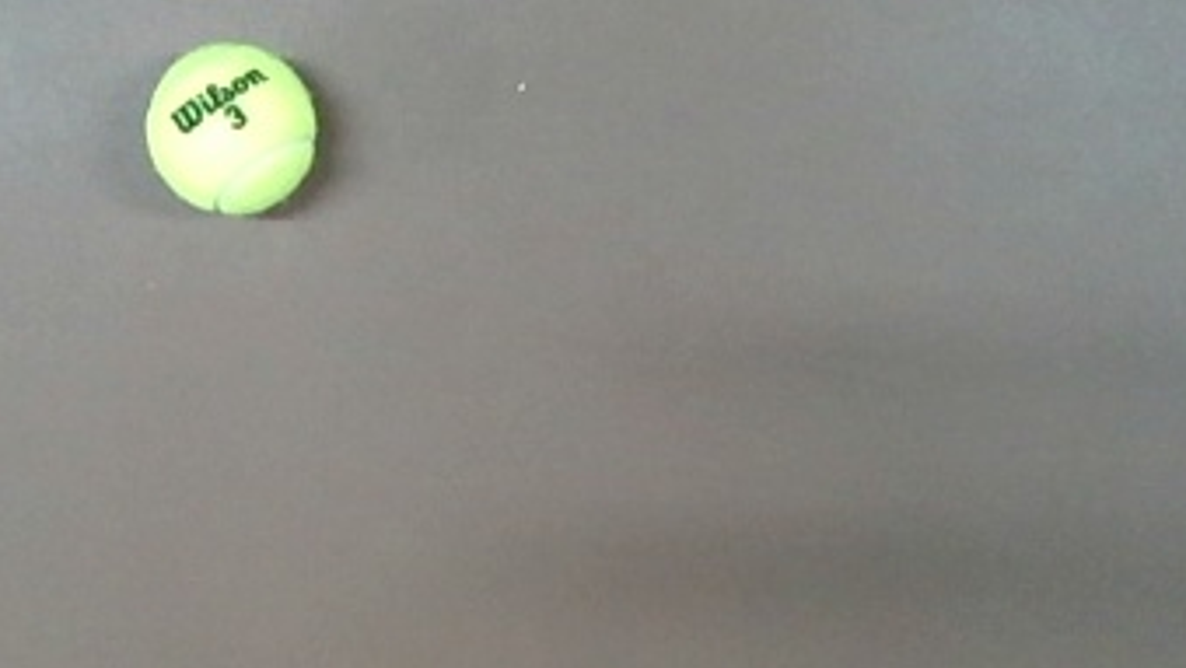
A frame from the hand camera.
[INFO] breadth of the tennis ball at (232, 110) (centimetres): 6.8
